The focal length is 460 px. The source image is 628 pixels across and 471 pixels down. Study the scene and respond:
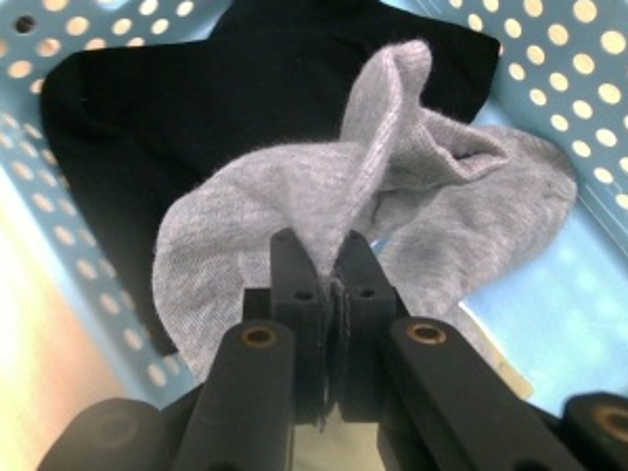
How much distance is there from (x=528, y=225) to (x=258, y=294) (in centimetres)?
15.1

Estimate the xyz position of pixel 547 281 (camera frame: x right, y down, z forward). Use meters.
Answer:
(0.110, 0.022, 0.227)

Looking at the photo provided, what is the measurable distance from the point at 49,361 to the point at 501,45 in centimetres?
26.5

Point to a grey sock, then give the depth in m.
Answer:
(417, 185), 0.134 m

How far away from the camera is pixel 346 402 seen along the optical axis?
82 millimetres

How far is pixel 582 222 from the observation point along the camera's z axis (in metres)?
0.229

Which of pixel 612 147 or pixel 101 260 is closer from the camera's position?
pixel 101 260

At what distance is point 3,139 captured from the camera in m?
0.160

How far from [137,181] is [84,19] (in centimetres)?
7.0

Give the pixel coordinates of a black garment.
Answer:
(176, 101)

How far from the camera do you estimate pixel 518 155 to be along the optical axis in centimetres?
22.2

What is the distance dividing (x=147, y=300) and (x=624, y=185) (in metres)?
0.205

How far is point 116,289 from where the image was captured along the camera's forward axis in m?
0.167

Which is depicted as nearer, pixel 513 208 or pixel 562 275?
pixel 513 208

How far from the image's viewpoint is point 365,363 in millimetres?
81

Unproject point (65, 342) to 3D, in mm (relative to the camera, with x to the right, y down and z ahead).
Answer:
(-126, 54, 220)

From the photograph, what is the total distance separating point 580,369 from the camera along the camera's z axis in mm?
223

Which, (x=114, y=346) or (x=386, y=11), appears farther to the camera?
(x=386, y=11)

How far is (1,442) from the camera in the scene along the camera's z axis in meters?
0.215
